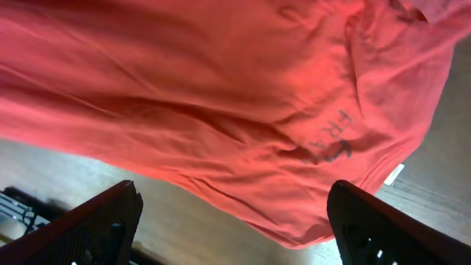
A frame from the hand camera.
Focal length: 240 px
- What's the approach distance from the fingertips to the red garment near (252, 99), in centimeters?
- 25.8 cm forward.
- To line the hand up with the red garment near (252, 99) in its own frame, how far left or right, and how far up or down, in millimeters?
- Go 26 mm to the right and 29 mm down.
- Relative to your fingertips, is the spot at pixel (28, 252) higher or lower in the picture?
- The spot at pixel (28, 252) is lower in the picture.
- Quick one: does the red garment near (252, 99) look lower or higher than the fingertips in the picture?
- In the picture, the red garment near (252, 99) appears higher than the fingertips.
